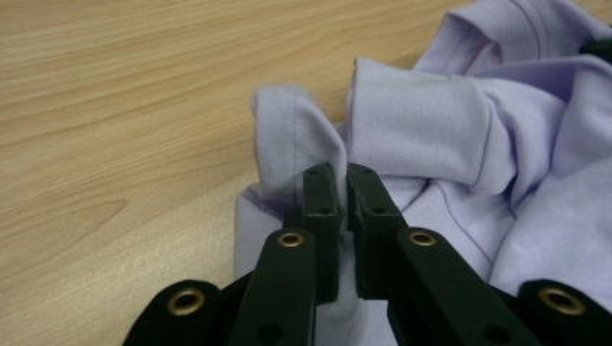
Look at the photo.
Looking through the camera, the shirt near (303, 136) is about 10.0 centimeters away.
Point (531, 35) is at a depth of 15.6 centimeters.
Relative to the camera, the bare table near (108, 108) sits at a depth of 15.9 centimeters.
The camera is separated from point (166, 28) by 19.3 centimeters.
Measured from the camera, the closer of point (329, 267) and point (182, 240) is point (329, 267).
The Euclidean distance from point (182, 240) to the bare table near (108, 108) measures 8.3 centimeters.
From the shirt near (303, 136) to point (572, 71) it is 12.8 centimeters.
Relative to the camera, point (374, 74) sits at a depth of 14.8 centimeters.
